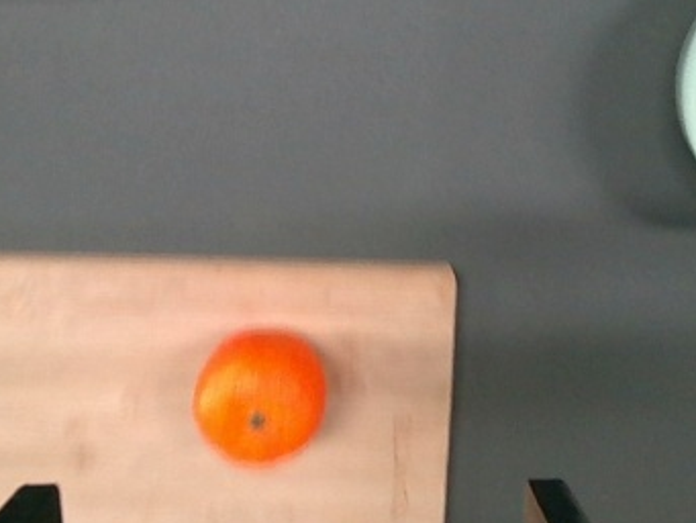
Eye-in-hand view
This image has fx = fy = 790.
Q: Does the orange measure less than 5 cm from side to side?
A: Nope.
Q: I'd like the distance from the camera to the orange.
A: 39.2 cm.
